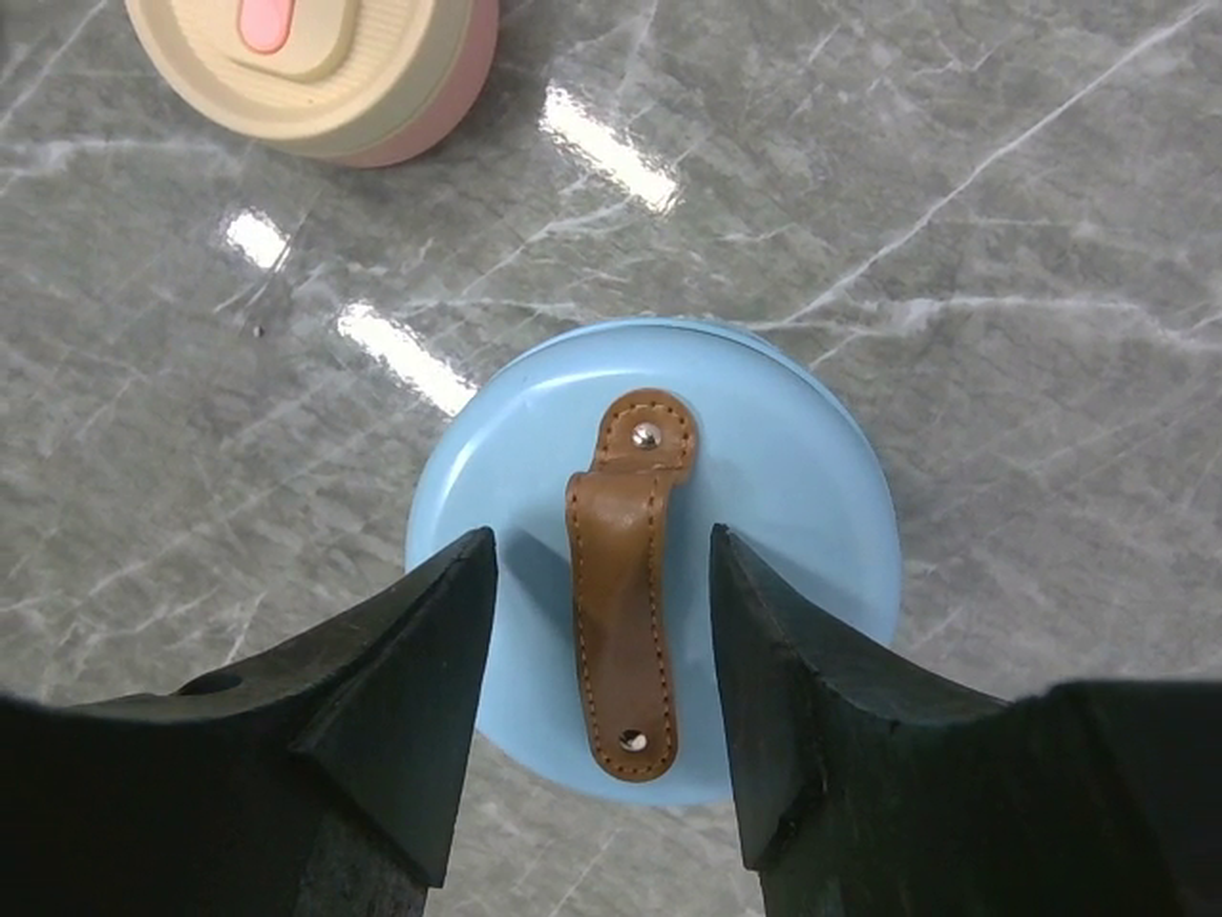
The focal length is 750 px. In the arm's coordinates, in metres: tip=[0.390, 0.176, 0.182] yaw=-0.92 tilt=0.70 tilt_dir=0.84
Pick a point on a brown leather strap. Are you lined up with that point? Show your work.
Brown leather strap: at (625, 612)
Going straight down, the gripper lands at: (598, 547)
Gap right in the picture ≈ 0.006 m
Gap up in the picture ≈ -0.010 m
Picture right, in the arm's axes = (cos(yaw), sin(yaw)) = (cos(-0.92), sin(-0.92)) = (0.606, -0.796)
Picture up, in the arm's axes = (-sin(yaw), cos(yaw)) = (0.796, 0.606)
Move = gap right × picture right + gap up × picture up = 0.006 × (0.606, -0.796) + (-0.010) × (0.796, 0.606) = (-0.004, -0.011) m
Target = tip + move = (0.390, 0.176) + (-0.004, -0.011) = (0.386, 0.165) m
Length of the move = √((-0.004)² + (-0.011)²) = 0.012 m
Lined up (within 0.02 m)? 0.012 < 0.02, so yes
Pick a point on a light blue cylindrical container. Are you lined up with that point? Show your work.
Light blue cylindrical container: at (802, 497)
Going straight down, the gripper lands at: (598, 547)
Gap right in the picture ≈ 0.040 m
Gap up in the picture ≈ 0.010 m
Picture right, in the arm's axes = (cos(yaw), sin(yaw)) = (cos(-0.92), sin(-0.92)) = (0.606, -0.796)
Picture up, in the arm's axes = (-sin(yaw), cos(yaw)) = (0.796, 0.606)
Move = gap right × picture right + gap up × picture up = 0.040 × (0.606, -0.796) + 0.010 × (0.796, 0.606) = (0.032, -0.026) m
Target = tip + move = (0.390, 0.176) + (0.032, -0.026) = (0.422, 0.150) m
Length of the move = √(0.032² + (-0.026)²) = 0.041 m
Lined up (within 0.02 m)? 0.041 ≥ 0.02, so no
